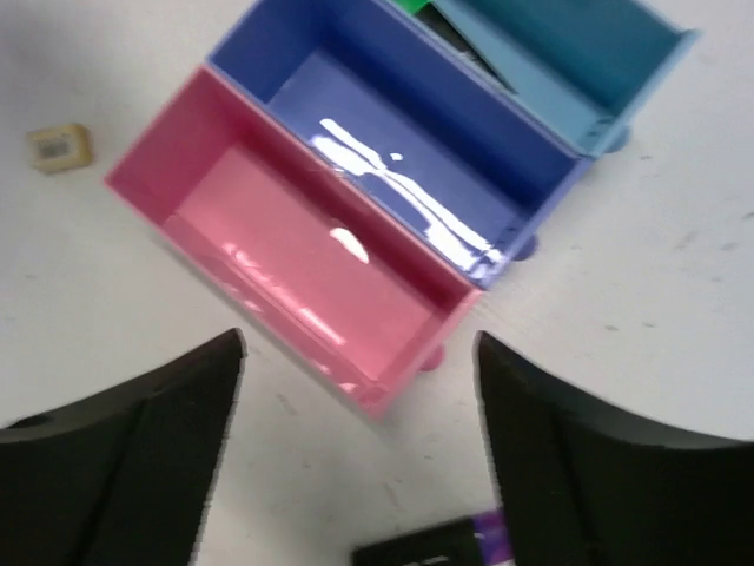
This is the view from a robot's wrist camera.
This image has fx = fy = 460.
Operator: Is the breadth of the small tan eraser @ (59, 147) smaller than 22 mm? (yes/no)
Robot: No.
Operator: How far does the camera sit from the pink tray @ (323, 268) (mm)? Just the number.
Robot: 272
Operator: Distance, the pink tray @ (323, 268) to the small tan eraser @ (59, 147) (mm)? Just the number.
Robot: 175
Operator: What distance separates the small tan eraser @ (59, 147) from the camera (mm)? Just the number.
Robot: 274
